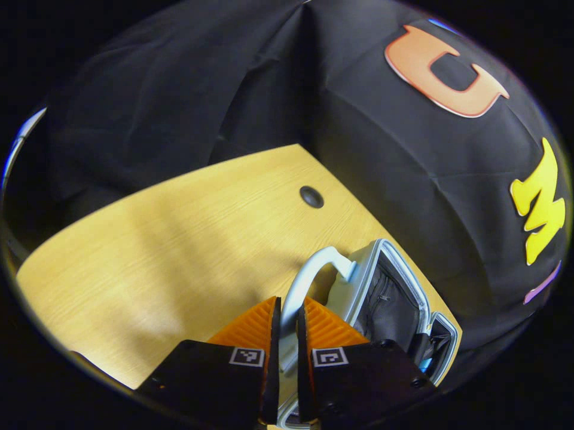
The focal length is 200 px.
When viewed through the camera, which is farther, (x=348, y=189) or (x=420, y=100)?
(x=348, y=189)

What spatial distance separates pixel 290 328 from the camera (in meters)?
0.102

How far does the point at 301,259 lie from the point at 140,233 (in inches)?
7.33

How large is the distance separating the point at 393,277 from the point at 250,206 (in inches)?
8.74

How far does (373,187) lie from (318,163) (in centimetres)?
13.6

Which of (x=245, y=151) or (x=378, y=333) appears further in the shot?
(x=245, y=151)

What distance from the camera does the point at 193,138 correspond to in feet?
1.345

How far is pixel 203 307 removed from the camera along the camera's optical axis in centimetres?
13.8

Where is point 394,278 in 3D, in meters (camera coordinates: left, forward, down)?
(-0.149, 0.220, 0.100)

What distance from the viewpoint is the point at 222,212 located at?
0.684 feet

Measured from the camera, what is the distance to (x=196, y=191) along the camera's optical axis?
20.4cm

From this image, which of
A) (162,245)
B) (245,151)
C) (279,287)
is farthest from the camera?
(245,151)

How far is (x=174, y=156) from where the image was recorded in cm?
43.2

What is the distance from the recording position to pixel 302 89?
13.12 inches

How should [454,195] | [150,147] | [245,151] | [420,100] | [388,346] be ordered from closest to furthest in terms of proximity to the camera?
[388,346] → [420,100] → [454,195] → [150,147] → [245,151]

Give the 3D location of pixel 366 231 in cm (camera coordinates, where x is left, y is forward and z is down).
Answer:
(-15.6, 34.6, 3.6)

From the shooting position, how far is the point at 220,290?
15.7cm

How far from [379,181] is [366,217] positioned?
0.302ft

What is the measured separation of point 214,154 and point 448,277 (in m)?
0.815

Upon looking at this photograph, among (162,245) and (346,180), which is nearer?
(162,245)

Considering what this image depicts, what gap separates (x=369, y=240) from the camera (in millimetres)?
333

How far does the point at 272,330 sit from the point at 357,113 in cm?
40.6

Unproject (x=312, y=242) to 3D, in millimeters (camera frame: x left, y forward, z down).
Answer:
(-34, 254, 42)
